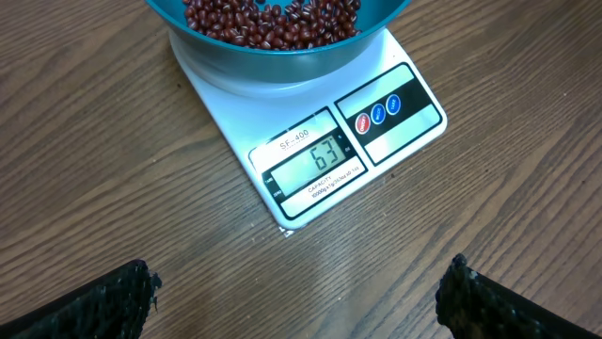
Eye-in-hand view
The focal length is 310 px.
**how far is the hand from the bright blue bowl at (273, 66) at the finger tips
Answer in centimetres. Number only.**
10.6

**how far is the hand from the scale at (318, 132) at the finger tips
Answer in centimetres. Number only.**
13.9

